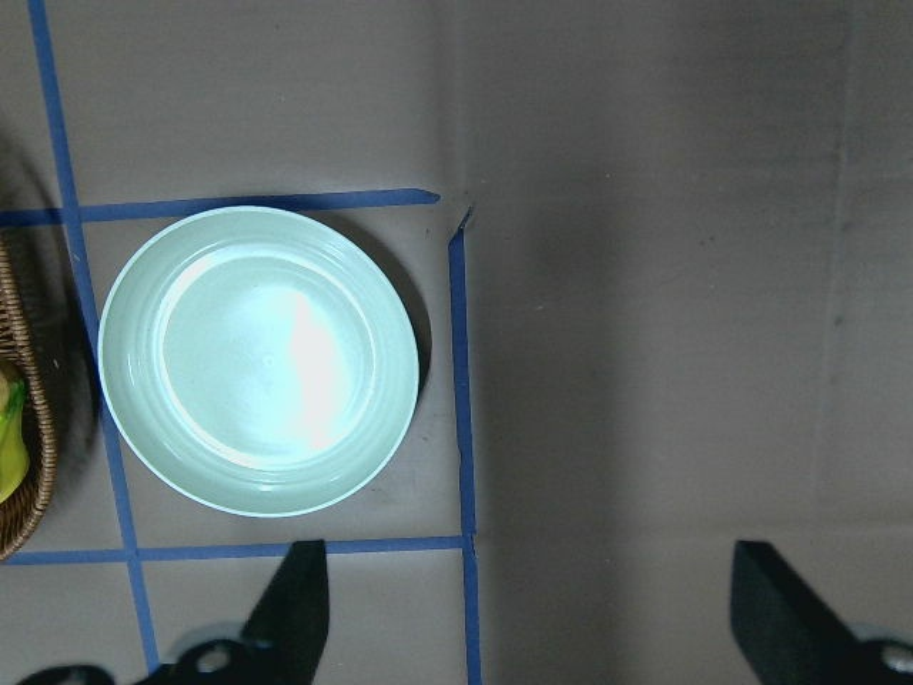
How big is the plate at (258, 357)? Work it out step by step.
True size ≈ 19.4 cm
Edge pixels: (100, 361), (417, 361)
Apparent size = 417 - 100 = 317 px
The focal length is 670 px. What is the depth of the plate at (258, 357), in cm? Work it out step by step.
Depth = focal length * true size / apparent size = 670 * 19.4 / 317 = 41.0 cm
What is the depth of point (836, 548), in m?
0.476
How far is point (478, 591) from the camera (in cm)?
48.2
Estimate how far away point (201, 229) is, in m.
0.397
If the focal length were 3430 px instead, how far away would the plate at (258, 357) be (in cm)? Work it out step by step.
Depth = focal length * true size / apparent size = 3430 * 19.4 / 317 = 209.9 cm
